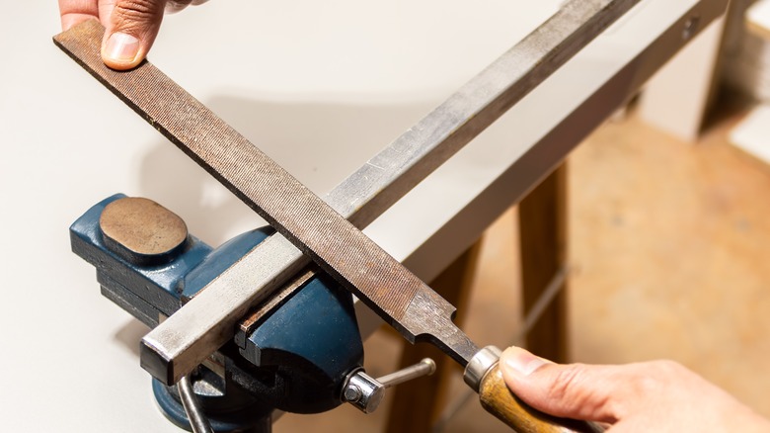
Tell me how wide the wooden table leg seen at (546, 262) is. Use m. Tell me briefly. About 0.04 metres.
